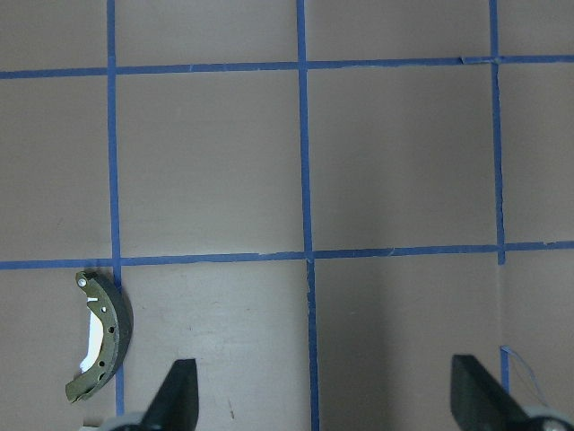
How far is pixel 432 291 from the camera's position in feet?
1.71

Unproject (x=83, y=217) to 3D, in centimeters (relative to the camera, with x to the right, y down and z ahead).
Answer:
(-25.5, 0.1, 51.7)

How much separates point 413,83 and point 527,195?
202 mm

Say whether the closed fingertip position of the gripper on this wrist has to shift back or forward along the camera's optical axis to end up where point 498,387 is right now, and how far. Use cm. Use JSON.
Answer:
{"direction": "back", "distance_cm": 3.9}

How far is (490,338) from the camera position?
1.711ft

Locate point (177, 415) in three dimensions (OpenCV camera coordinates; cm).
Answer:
(-3.2, 5.7, 12.0)

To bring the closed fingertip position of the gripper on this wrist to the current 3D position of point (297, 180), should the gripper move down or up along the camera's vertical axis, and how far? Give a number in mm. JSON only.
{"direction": "up", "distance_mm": 103}

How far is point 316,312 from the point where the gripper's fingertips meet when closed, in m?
0.36

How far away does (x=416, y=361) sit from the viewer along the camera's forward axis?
520mm

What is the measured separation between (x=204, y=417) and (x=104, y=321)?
0.557 ft

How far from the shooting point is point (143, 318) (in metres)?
0.52

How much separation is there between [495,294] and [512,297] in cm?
2.2

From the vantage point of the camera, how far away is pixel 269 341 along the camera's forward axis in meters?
0.52

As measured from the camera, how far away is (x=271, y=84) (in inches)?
20.59

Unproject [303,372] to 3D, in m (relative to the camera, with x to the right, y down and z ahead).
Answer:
(0.018, 0.193, 0.517)

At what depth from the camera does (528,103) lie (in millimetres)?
528

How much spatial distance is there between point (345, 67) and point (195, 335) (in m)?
0.38

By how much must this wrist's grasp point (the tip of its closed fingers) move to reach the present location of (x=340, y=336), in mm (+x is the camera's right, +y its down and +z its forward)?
(51, 91, 358)

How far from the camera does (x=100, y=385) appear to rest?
0.49m

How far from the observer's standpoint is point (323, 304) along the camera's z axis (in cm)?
51.9

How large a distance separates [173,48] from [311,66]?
0.573ft

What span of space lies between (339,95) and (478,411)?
0.45 metres
